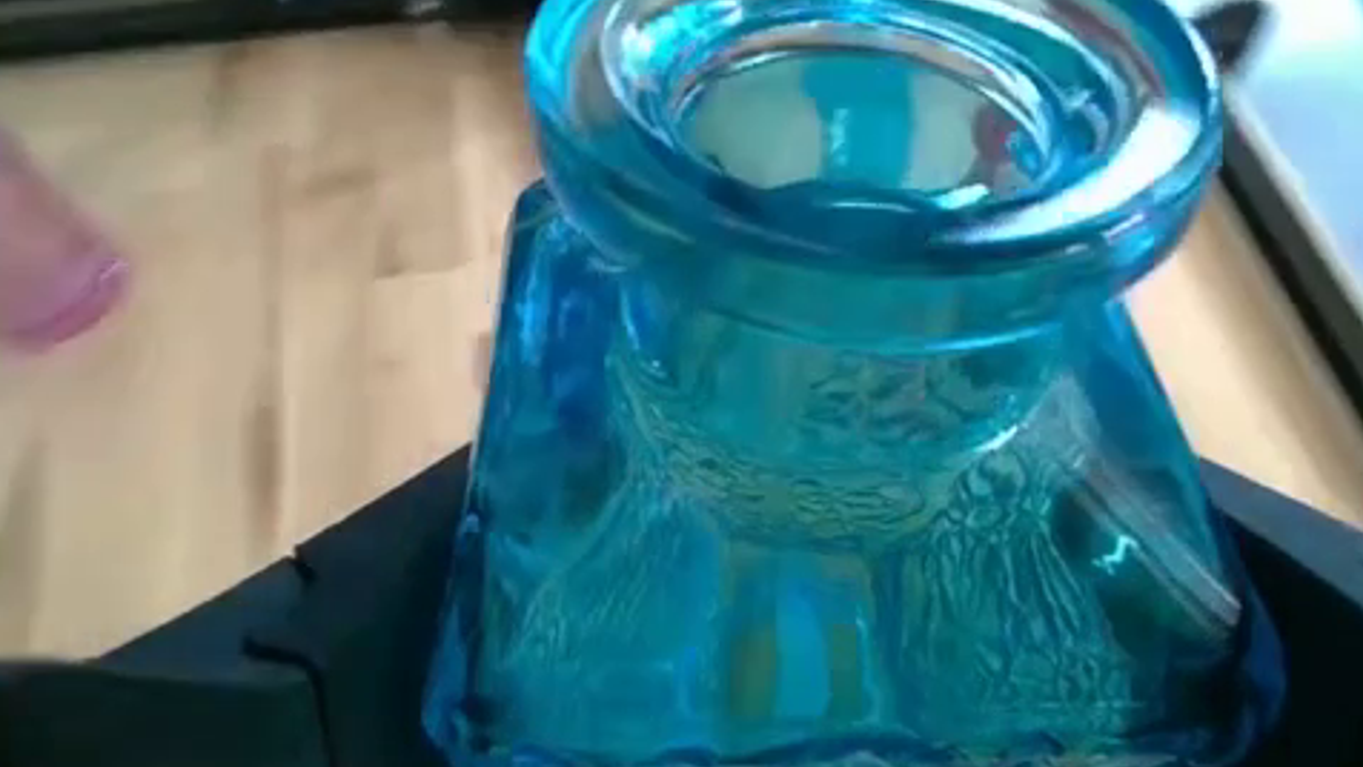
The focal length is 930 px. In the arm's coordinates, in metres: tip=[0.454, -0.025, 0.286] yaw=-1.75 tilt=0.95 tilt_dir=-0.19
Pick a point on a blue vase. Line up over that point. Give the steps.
Blue vase: at (846, 513)
Going straight down, the gripper lands at: (805, 472)
Gap right in the picture ≈ -0.001 m
Gap up in the picture ≈ -0.017 m
Picture right, in the arm's axes = (cos(yaw), sin(yaw)) = (cos(-1.75), sin(-1.75)) = (-0.178, -0.984)
Picture up, in the arm's axes = (-sin(yaw), cos(yaw)) = (0.984, -0.178)
Move = gap right × picture right + gap up × picture up = -0.001 × (-0.178, -0.984) + (-0.017) × (0.984, -0.178) = (-0.017, 0.004) m
New position = tip + move = (0.454, -0.025) + (-0.017, 0.004) = (0.437, -0.021) m
Length of the move = √((-0.017)² + 0.004²) = 0.017 m
Lined up before moving (within 0.02 m)? 0.017 < 0.02, so yes
